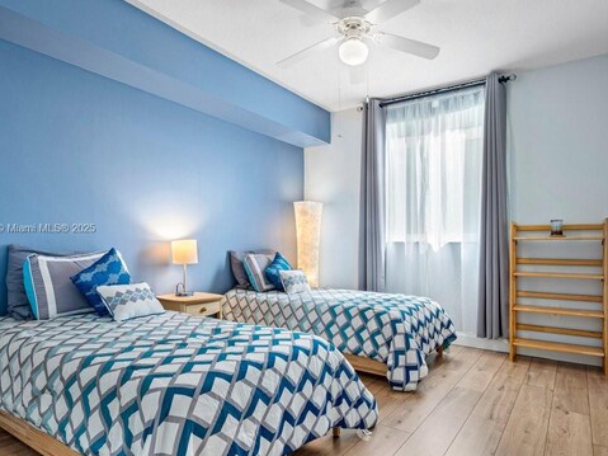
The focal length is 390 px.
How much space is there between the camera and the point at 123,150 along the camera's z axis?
11.4ft

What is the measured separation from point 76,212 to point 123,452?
220 centimetres

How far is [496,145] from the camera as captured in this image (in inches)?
142

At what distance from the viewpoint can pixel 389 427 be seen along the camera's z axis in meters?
2.27

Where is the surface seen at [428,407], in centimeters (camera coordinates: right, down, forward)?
(84, 121, 252)

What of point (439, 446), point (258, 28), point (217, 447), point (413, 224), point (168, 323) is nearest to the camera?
point (217, 447)

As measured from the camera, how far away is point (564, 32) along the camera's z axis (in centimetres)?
291

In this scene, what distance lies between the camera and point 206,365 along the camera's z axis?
171 centimetres

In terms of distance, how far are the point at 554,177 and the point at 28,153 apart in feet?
14.1

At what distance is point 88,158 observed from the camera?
10.7 ft

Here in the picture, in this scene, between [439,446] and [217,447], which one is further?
[439,446]

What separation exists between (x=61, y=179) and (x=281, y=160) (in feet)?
8.23

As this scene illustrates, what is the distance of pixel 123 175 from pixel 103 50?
1037mm

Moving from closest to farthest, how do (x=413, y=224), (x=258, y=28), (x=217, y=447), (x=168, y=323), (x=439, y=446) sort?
(x=217, y=447)
(x=439, y=446)
(x=168, y=323)
(x=258, y=28)
(x=413, y=224)

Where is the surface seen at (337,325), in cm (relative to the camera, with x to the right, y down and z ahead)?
(29, 81, 321)

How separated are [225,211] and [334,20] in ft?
7.47

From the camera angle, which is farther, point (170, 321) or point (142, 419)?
point (170, 321)

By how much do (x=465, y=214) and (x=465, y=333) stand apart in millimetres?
1262

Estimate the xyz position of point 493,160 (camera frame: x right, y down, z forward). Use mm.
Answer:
(1864, -662, 3623)

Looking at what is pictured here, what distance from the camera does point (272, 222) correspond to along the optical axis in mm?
4881

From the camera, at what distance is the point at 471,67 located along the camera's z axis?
360 centimetres

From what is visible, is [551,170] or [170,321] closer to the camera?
[170,321]

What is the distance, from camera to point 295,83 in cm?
416
